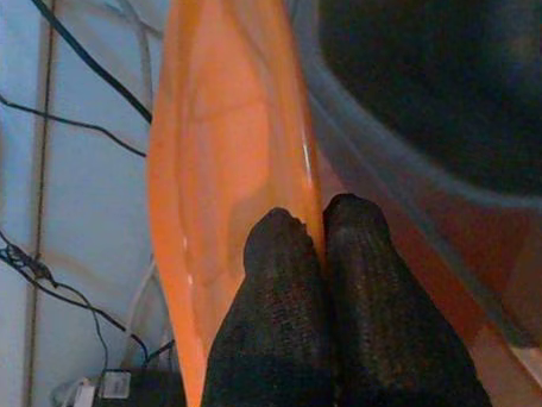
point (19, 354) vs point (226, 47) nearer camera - point (226, 47)
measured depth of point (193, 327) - 25.2cm
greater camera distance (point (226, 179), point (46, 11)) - point (46, 11)
